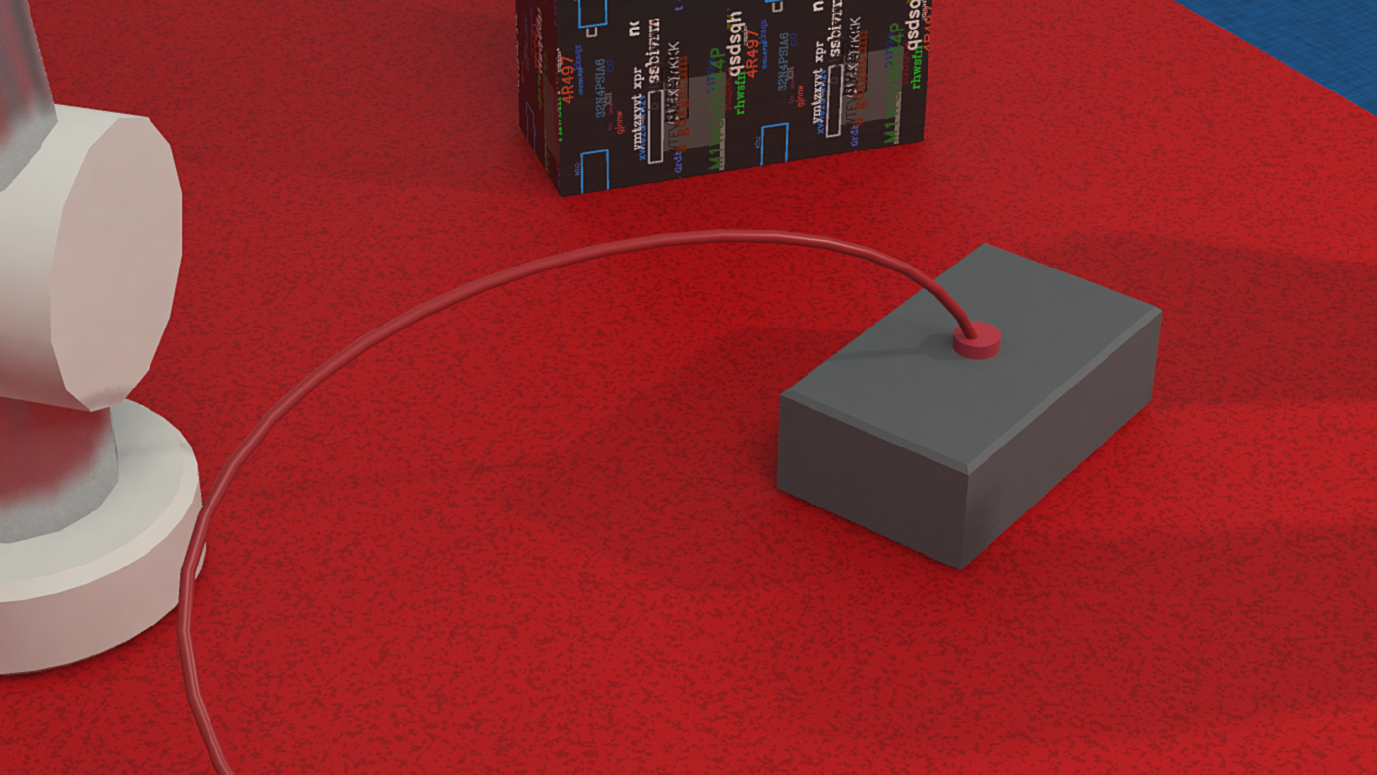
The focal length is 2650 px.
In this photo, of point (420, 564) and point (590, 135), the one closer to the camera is point (420, 564).
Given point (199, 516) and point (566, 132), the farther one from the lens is point (566, 132).
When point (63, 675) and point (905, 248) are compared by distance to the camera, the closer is point (63, 675).
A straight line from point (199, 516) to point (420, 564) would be 15.5 cm long.
